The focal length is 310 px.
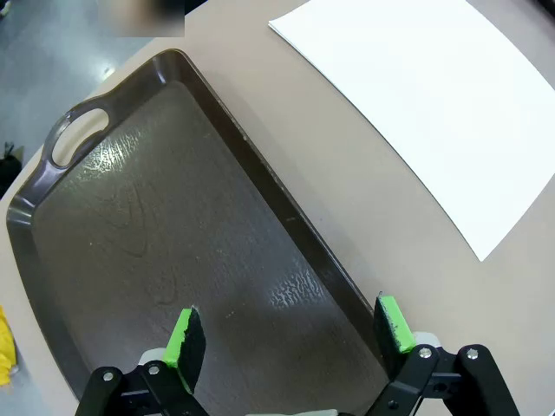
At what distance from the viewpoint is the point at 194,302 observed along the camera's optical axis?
239 millimetres

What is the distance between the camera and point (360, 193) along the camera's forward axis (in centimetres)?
23.9

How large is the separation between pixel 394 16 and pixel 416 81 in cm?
8.3

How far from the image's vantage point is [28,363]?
0.262 metres

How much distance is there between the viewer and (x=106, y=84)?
0.295 meters

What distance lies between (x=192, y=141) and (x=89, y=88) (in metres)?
1.581

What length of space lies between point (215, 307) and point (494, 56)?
1.182 feet

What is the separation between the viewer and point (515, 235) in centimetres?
21.4

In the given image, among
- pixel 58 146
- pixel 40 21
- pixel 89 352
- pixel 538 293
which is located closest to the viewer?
pixel 538 293

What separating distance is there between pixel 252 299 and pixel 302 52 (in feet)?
0.726

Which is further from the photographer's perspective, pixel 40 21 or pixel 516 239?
pixel 40 21

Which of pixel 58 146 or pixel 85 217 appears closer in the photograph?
pixel 85 217

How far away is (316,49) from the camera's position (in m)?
0.263

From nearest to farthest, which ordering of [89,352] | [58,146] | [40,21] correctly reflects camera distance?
[89,352] < [58,146] < [40,21]

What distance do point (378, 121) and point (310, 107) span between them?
59 millimetres

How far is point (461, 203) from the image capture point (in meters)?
0.226

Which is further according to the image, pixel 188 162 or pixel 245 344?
pixel 188 162

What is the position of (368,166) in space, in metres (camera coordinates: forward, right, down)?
(0.241, 0.073, -0.035)

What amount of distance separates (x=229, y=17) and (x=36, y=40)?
97.43 inches

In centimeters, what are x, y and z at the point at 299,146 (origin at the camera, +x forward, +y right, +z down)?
(25.1, 1.8, -5.3)

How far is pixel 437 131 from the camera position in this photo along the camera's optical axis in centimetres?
23.7

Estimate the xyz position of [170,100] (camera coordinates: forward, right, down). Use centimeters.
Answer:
(27.1, -10.1, -10.3)

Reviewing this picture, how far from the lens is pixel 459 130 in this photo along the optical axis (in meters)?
0.234
